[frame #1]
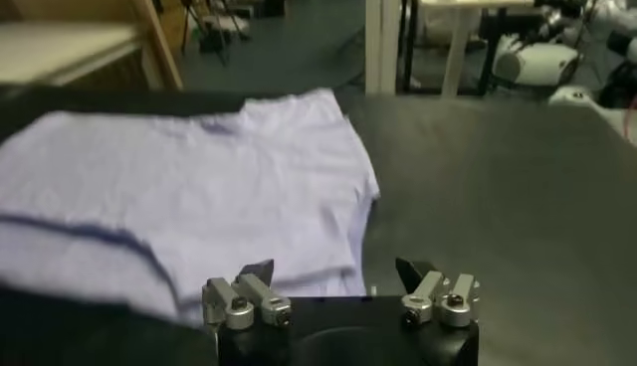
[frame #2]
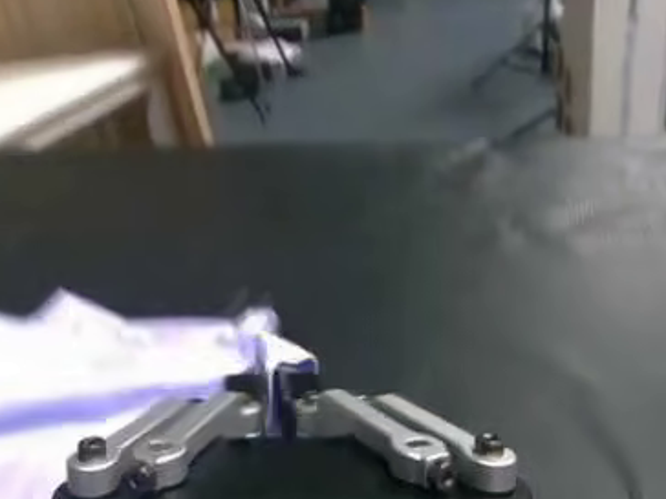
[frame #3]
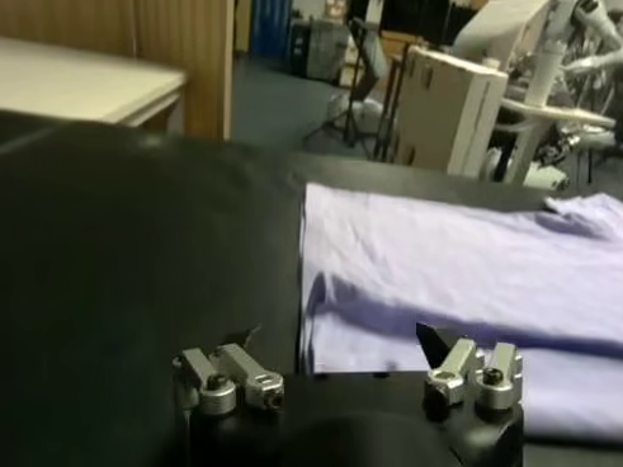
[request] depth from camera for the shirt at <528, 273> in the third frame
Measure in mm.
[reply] 384 mm.
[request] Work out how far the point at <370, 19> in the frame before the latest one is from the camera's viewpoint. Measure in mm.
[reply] 5420 mm.
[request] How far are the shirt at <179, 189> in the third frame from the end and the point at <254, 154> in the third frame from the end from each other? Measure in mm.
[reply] 106 mm.
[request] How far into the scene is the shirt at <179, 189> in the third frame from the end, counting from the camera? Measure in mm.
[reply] 393 mm.
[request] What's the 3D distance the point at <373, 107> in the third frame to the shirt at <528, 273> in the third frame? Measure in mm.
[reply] 3486 mm.
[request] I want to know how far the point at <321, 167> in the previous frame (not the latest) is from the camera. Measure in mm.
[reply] 505 mm.
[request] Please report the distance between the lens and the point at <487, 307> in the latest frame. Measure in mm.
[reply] 326 mm.
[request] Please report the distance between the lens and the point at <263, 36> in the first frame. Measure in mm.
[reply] 3976 mm.
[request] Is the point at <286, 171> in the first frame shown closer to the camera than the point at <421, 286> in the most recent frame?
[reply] Nope.
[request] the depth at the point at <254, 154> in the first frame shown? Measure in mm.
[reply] 446 mm.
